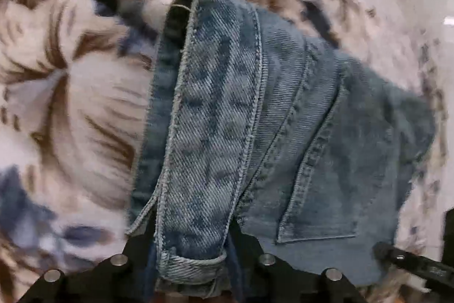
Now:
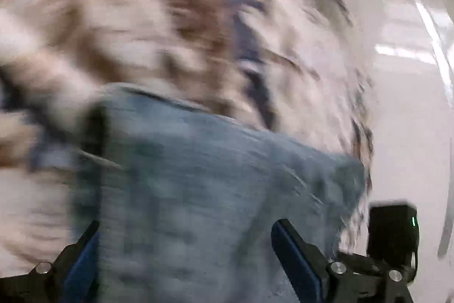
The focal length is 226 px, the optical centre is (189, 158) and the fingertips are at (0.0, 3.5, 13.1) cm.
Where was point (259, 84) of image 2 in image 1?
[316, 12]
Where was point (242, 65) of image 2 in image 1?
out of view
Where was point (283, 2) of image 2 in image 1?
out of view
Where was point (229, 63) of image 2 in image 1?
out of view
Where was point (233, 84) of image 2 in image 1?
[291, 8]
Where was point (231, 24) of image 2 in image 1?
out of view
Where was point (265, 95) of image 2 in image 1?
[325, 22]
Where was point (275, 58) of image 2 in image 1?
out of view
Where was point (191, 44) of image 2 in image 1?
out of view
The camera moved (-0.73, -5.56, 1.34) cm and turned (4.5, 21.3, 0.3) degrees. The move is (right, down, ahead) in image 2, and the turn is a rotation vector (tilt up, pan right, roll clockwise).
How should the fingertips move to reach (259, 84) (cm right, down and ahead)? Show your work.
Same point in image 1: (316, 12)
Lens distortion: too large to triangulate
Depth ~ 17.2 cm
Right of the camera ~ 5.7 cm
Down from the camera ~ -6.1 cm
Offset = (right, down, depth) - fingertips = (5.7, -6.1, 17.2) - (0.0, 3.5, 13.1) = (5.7, -9.6, 4.1) cm
Between the fingers? no
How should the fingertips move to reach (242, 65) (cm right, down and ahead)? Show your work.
Same point in image 1: out of view, so can't triangulate
Depth ~ 16.1 cm
Right of the camera ~ 4.1 cm
Down from the camera ~ -7.2 cm
Offset = (right, down, depth) - fingertips = (4.1, -7.2, 16.1) - (0.0, 3.5, 13.1) = (4.1, -10.7, 3.0) cm
Between the fingers? no
